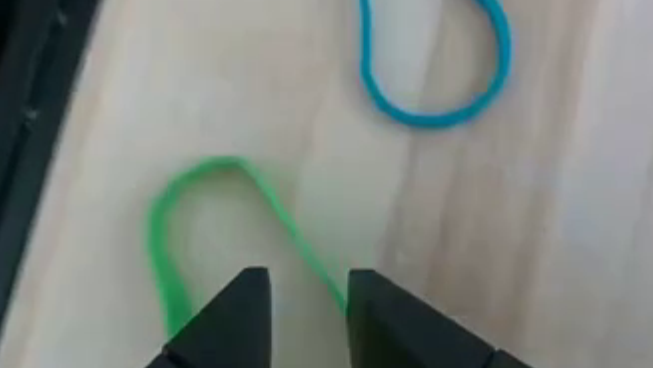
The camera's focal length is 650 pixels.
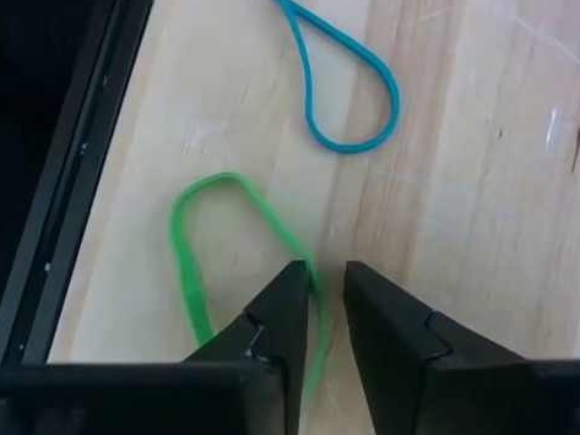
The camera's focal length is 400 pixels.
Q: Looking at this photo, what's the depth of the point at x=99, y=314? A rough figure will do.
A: About 100 mm
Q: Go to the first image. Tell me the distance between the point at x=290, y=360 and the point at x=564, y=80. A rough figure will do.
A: About 69 mm
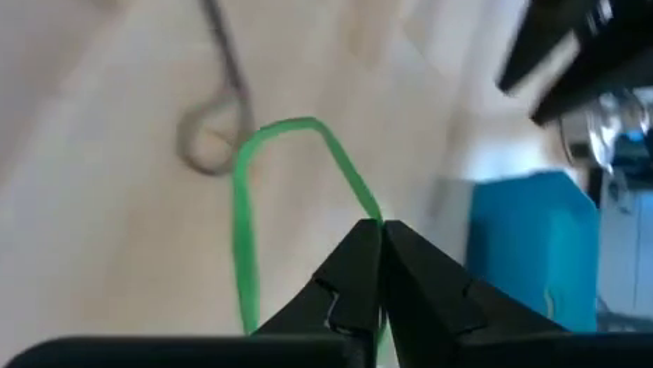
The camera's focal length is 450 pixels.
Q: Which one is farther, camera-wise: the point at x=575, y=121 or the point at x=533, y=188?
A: The point at x=575, y=121
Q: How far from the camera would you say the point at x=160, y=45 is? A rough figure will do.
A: About 184 mm
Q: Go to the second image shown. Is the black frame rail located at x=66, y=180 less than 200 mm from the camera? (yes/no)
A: Yes
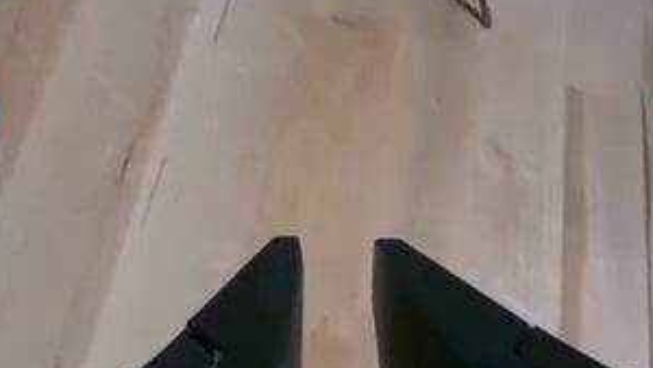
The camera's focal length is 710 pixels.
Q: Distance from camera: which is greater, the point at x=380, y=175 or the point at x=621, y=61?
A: The point at x=621, y=61
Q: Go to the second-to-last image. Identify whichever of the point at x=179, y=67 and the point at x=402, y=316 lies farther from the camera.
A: The point at x=179, y=67
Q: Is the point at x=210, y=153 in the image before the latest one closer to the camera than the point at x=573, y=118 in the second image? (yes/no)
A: No
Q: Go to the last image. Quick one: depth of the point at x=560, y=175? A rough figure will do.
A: About 325 mm
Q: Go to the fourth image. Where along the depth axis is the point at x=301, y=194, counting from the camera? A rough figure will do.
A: About 276 mm
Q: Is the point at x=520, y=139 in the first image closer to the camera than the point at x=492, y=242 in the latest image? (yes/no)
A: Yes
